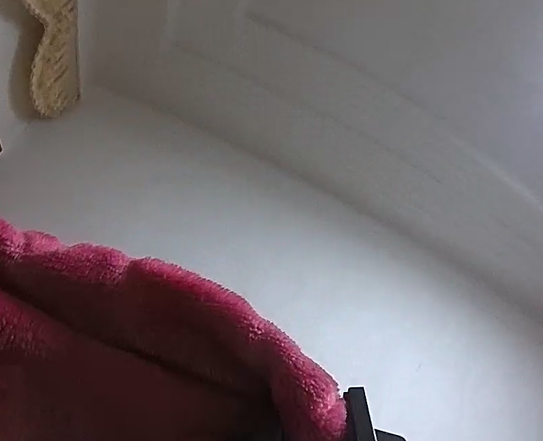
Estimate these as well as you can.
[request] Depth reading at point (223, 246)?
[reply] 6.4 ft.
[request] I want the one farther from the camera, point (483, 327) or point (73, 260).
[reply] Point (483, 327).
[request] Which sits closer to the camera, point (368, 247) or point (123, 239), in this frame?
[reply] Point (123, 239).
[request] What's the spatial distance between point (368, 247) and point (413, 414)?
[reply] 3.0 ft.
